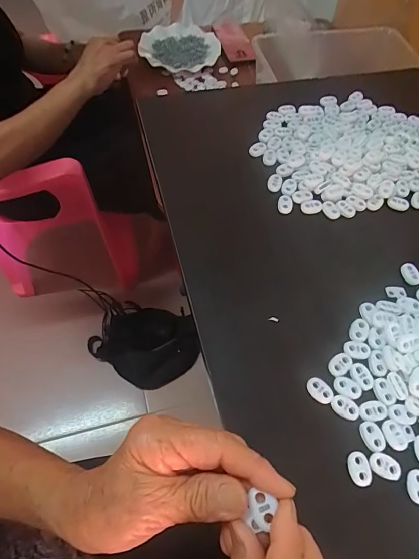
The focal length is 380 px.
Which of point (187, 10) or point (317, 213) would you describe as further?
point (187, 10)

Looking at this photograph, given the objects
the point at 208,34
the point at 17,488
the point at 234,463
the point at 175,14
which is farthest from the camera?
the point at 175,14

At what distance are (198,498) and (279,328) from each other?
0.316 metres

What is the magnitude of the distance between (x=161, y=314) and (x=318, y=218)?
72.1cm

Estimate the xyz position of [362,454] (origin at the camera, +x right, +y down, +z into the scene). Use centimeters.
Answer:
(11.4, 13.1, 28.4)

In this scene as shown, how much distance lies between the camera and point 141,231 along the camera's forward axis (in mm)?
1070

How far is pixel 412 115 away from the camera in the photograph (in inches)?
19.15

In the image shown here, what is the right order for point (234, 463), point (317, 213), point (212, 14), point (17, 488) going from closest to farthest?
point (234, 463)
point (17, 488)
point (317, 213)
point (212, 14)

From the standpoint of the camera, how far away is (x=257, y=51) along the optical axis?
29.40 inches

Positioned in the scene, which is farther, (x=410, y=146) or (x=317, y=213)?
(x=410, y=146)

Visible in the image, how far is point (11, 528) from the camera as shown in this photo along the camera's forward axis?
31.9 cm

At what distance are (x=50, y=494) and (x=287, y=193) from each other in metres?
0.338

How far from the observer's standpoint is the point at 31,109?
613 millimetres

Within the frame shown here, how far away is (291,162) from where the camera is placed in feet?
1.413

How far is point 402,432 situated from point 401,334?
3.04 inches

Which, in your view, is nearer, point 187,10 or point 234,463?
point 234,463

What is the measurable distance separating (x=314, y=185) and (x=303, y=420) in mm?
318

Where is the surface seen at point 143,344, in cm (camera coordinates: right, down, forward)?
(-18.4, 18.3, 106.1)

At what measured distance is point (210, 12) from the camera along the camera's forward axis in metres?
1.216

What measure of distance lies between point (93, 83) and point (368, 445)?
66.8cm

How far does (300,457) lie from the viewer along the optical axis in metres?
0.530

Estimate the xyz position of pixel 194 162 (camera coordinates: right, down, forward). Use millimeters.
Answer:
(-22, -172, 560)

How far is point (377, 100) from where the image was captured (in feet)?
1.621
